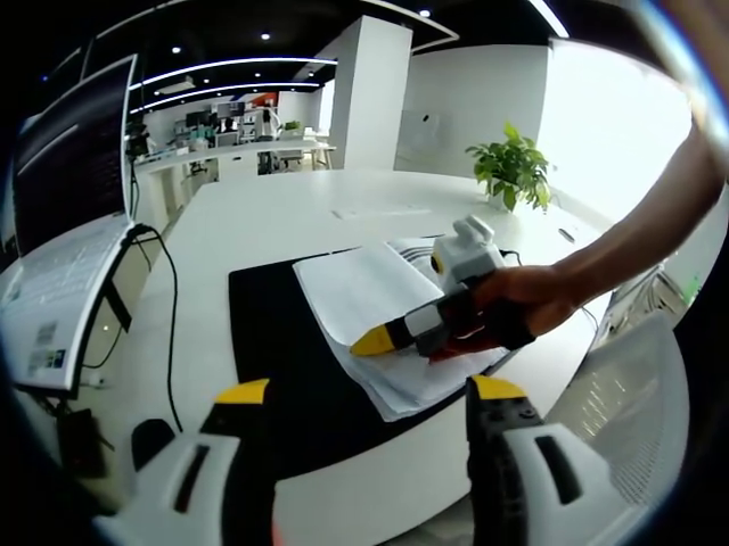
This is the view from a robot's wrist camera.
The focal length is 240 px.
From the camera, how far is the surface at (235, 204)? I need it in centimeters. Digits only.
=> 61.9
Find the distance between the white table located at (261, 216) and the camera. I need it in centimeters. Digits only.
=> 55.3
What's the camera's distance to the open black folder located at (273, 329)? I need it in centimeters. Digits only.
=> 27.3
Please determine how far apart the surface at (235, 204) and the open black folder located at (273, 329) are. I need it in centimeters. Digits only.
=> 52.4
What's the camera depth reading for the surface at (273, 93)? I need it in centimeters. Digits only.
=> 512.4
Give the depth of the top white paper page located at (366, 284) relative to the camera. I need it in centimeters. Digits only.
=> 36.1
